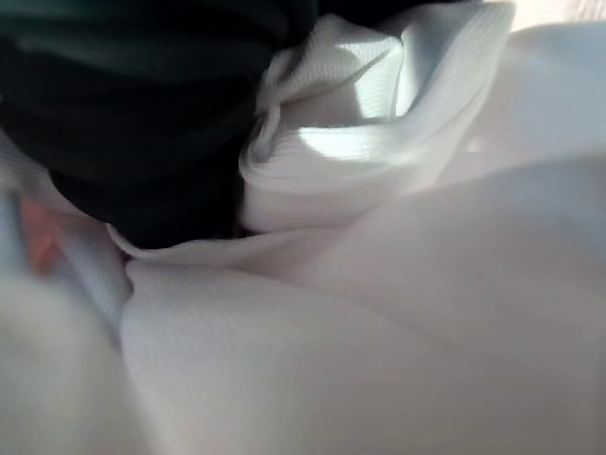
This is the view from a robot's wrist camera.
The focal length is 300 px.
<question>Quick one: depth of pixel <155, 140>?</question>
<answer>0.07 metres</answer>
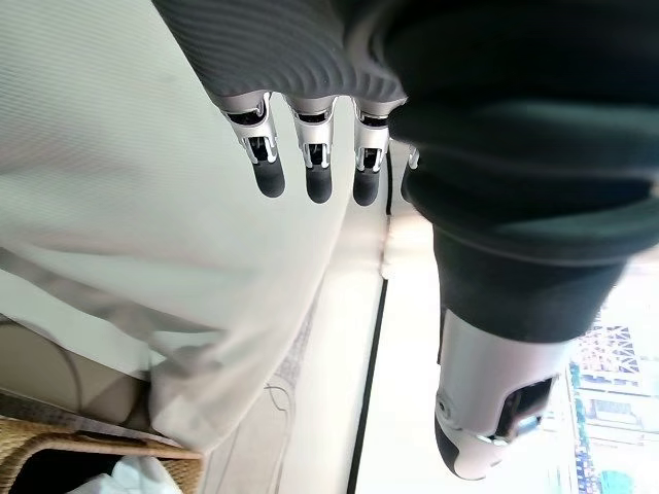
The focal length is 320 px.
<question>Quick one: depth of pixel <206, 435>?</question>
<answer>0.51 metres</answer>
